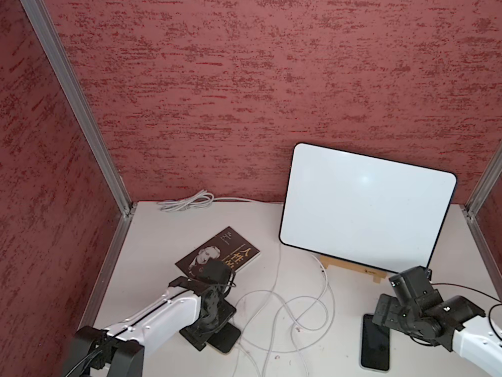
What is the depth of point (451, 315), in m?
0.579
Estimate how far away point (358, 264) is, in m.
1.021
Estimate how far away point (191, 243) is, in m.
1.123
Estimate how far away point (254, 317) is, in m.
0.954
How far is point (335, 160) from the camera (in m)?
0.939
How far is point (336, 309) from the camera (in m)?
0.988
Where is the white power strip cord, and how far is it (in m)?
(203, 196), 1.211 m
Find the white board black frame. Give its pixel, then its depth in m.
(383, 213), 0.917 m
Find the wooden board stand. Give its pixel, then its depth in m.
(378, 276), 1.017 m
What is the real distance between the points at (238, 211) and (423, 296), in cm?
73.7
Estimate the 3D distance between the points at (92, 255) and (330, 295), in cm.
70.5
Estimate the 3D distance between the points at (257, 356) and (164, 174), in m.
0.655
